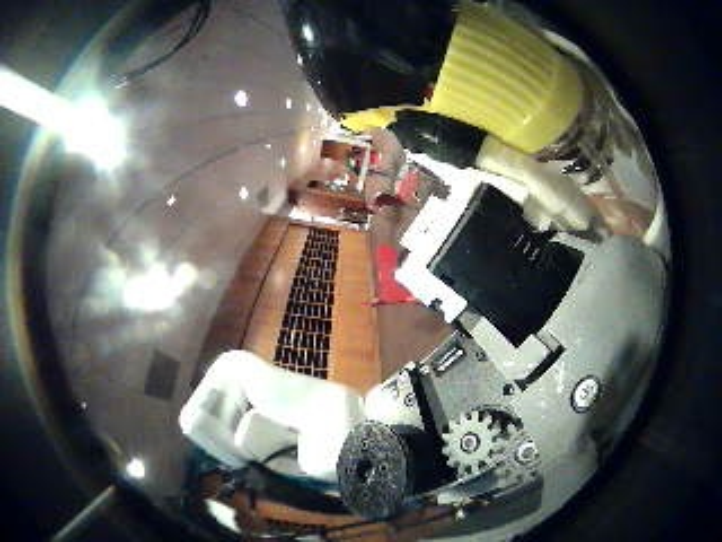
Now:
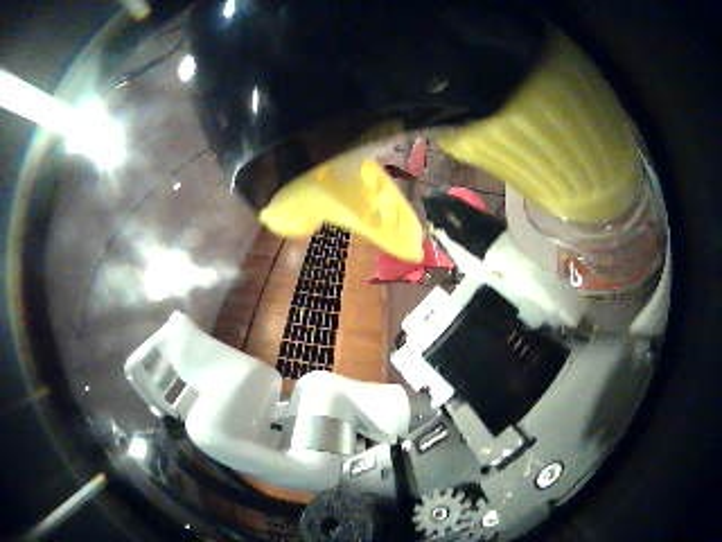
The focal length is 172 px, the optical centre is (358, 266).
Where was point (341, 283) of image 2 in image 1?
[331, 305]
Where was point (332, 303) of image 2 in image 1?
[324, 325]
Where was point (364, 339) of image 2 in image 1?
[357, 359]
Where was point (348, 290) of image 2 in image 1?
[338, 312]
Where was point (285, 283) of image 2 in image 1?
[274, 306]
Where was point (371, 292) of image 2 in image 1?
[361, 313]
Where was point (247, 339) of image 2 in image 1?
hidden
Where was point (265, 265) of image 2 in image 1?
[252, 287]
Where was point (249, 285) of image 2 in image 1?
[237, 308]
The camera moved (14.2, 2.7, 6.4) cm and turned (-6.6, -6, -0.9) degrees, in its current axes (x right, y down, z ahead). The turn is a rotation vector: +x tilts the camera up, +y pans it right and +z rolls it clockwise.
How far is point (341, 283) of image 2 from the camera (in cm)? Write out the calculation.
In image 1: (331, 305)
Lens distortion: small
Corrected for the turn = (331, 305) rotated by (6.6, 6, 0.9) degrees = (349, 284)
Shift in x = 349 - 341 = 8 px, too small to triangulate
Depth ≈ 323.4 cm
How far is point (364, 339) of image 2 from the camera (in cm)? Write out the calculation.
In image 1: (357, 359)
Lens distortion: too large to triangulate
Depth ≈ 273.6 cm
